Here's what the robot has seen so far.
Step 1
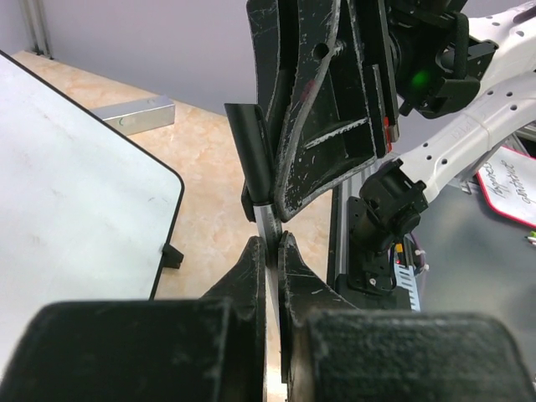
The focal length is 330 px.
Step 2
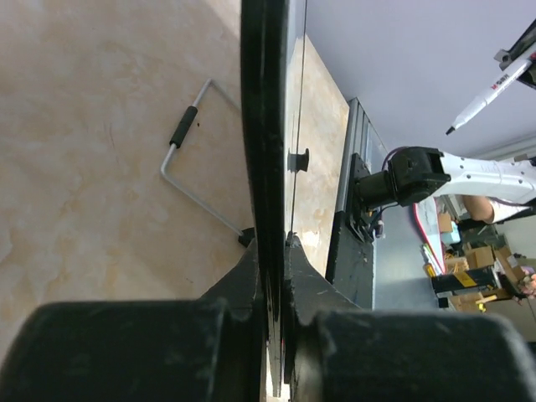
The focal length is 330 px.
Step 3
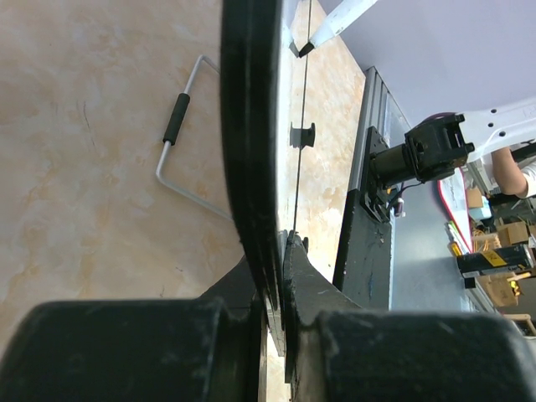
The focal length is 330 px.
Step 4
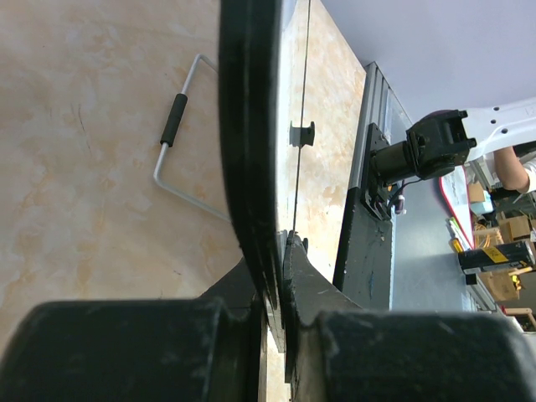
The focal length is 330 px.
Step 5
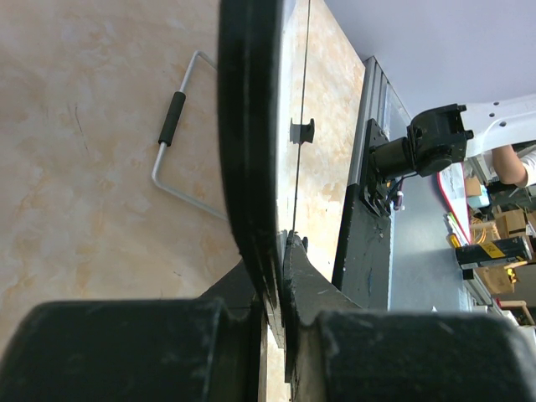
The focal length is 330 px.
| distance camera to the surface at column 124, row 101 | 0.249 m. |
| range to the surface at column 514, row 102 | 0.441 m. |
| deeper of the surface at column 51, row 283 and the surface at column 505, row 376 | The surface at column 51, row 283. |
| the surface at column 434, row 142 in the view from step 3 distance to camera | 0.476 m. |
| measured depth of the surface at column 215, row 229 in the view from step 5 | 0.285 m. |
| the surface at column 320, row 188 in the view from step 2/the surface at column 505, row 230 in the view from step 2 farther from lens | The surface at column 505, row 230 in the view from step 2. |
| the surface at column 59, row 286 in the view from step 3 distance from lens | 0.189 m. |
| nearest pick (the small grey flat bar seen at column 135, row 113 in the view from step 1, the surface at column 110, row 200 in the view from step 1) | The surface at column 110, row 200 in the view from step 1. |
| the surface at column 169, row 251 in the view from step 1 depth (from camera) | 0.408 m. |
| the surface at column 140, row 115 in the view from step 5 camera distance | 0.256 m. |
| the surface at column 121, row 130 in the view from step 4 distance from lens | 0.242 m. |
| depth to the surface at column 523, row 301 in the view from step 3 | 2.886 m. |
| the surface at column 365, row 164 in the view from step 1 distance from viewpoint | 0.177 m. |
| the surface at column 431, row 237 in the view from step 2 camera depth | 0.983 m. |
